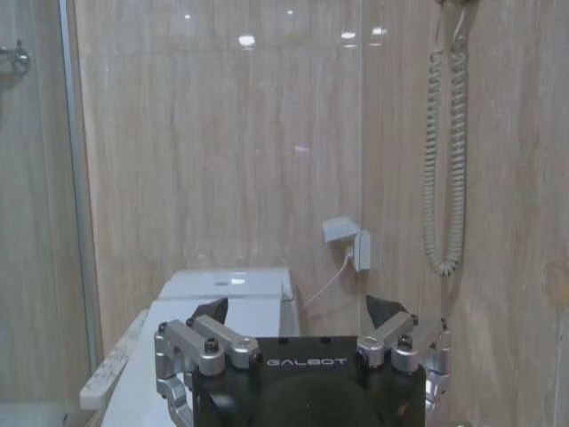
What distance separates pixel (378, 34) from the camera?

Approximately 86.1 centimeters.

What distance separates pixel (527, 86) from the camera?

Approximately 31.1 centimeters.

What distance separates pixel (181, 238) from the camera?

Approximately 112.2 centimeters.

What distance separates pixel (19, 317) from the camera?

Approximately 102.5 centimeters.

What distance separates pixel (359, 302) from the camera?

Approximately 109.3 centimeters.

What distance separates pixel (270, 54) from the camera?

Approximately 104.7 centimeters.

